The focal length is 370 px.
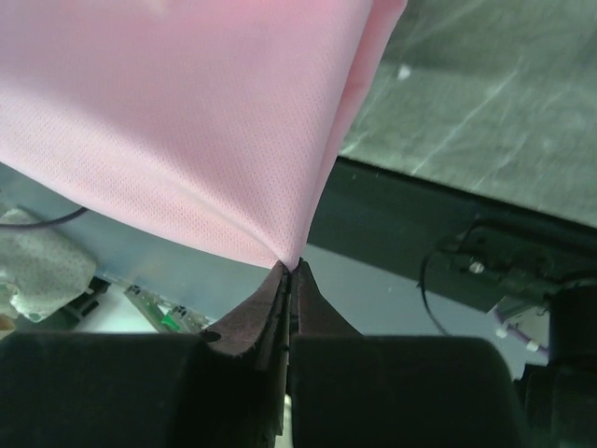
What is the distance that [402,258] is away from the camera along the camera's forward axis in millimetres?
328

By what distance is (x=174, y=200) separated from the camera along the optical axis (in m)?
0.151

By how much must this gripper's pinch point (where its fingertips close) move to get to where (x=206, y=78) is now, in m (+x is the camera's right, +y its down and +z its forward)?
(-0.036, -0.078, 0.004)

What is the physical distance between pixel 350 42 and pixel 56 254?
763 millimetres

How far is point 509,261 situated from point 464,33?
0.171 meters

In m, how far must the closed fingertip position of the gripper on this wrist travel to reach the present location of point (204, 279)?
0.469

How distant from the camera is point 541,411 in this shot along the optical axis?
0.188 m

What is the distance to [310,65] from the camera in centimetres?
13.9

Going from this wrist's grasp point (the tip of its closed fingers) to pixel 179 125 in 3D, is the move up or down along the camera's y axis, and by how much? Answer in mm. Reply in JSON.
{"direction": "up", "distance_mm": 59}

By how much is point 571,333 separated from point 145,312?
0.798 m

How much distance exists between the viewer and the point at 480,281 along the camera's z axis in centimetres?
30.3

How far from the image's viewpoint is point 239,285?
542mm

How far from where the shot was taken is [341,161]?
0.911 feet

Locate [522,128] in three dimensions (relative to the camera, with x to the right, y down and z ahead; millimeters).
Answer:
(121, -52, 202)

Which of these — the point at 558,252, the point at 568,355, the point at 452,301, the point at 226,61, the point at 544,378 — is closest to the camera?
the point at 226,61

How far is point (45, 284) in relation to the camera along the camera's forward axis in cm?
67.6

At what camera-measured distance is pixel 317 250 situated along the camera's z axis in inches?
14.84

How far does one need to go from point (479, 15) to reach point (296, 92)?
0.104 metres

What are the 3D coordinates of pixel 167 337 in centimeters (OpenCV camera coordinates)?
(-1.3, 1.1, 3.4)

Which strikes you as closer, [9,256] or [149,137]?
[149,137]

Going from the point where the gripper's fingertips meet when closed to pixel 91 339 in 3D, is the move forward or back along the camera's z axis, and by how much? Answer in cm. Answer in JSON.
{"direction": "back", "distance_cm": 11.5}

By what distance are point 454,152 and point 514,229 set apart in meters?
0.074

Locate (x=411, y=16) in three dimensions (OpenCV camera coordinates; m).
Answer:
(0.054, -0.104, 0.184)

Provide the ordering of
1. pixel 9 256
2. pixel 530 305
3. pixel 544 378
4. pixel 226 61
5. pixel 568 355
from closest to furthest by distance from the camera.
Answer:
1. pixel 226 61
2. pixel 544 378
3. pixel 568 355
4. pixel 530 305
5. pixel 9 256

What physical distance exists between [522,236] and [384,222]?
100 millimetres

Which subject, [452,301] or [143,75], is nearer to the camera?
[143,75]

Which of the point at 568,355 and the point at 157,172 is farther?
the point at 568,355
